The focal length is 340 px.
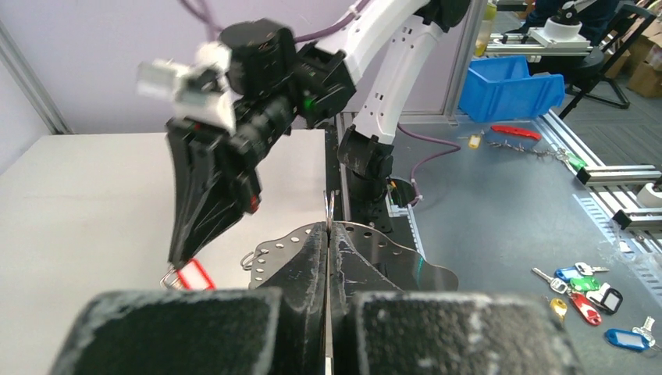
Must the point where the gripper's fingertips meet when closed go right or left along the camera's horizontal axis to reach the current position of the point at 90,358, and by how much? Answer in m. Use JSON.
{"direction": "left", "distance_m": 0.021}

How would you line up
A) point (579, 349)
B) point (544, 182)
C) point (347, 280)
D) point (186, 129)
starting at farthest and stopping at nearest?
point (544, 182) > point (579, 349) > point (186, 129) > point (347, 280)

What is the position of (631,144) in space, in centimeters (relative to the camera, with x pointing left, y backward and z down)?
(-205.1, -227.9, -30.6)

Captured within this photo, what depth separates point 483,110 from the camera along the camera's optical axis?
0.834 metres

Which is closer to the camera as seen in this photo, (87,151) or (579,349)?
(579,349)

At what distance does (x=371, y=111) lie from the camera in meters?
0.539

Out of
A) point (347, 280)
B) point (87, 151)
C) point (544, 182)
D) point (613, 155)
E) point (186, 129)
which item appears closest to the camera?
point (347, 280)

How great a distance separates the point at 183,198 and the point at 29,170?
68.4cm

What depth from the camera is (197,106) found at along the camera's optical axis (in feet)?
0.868

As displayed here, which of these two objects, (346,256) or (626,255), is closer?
(346,256)

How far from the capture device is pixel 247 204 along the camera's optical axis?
332mm

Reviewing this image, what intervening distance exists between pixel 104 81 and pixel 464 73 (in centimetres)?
87.3

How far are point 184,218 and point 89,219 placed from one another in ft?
1.515

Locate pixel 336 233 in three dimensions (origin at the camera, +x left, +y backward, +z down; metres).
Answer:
(-0.001, -0.128, 0.017)

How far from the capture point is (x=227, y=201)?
12.74 inches

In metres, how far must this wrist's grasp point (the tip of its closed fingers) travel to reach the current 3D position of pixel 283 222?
0.488

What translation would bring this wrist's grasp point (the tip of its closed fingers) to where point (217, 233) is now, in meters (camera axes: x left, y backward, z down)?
(0.113, -0.183, 0.026)

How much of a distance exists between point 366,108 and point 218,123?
0.312 metres

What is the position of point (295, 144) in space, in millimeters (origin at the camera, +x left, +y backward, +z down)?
(89, -803, -106)

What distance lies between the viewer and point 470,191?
68.1cm

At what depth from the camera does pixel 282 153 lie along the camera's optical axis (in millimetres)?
775

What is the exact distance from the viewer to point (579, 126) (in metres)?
2.439

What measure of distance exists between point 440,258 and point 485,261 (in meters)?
0.075

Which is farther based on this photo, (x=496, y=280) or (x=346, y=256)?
(x=496, y=280)

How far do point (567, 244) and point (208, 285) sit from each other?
59.3 cm

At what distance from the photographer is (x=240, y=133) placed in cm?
30.7

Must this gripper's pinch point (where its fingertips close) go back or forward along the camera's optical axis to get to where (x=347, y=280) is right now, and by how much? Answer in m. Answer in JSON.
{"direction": "back", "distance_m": 0.066}
